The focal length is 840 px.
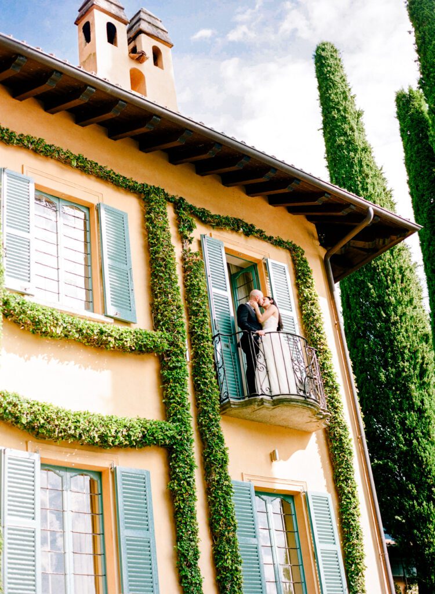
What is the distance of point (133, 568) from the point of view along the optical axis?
328 inches

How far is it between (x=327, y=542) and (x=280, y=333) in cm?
265

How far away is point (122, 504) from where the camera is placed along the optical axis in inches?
338

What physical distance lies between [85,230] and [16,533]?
4021 mm

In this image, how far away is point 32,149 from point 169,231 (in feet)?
6.72

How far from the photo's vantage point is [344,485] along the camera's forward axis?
433 inches

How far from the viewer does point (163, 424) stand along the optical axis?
30.6ft

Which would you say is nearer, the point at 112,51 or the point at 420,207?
the point at 112,51

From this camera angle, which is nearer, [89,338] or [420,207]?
[89,338]

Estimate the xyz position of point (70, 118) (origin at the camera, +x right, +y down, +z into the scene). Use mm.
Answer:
(-1867, -2264, 10656)

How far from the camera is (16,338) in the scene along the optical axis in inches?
340

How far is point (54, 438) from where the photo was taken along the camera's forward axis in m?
8.32

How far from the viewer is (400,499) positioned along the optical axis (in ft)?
49.5

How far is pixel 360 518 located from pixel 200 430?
9.03ft

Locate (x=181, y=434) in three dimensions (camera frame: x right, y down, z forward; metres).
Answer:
(-0.41, 1.55, 9.44)

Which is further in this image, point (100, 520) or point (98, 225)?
point (98, 225)

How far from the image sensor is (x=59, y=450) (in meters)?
8.41

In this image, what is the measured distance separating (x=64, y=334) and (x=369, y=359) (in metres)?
8.97

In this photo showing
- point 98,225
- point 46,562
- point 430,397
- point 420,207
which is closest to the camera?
point 46,562

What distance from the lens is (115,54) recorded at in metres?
14.5

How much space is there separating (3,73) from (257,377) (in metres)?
4.68

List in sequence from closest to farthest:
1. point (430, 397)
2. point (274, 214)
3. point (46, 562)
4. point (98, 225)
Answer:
point (46, 562)
point (98, 225)
point (274, 214)
point (430, 397)

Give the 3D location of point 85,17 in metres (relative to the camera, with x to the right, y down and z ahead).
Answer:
(-2.32, -4.91, 14.75)
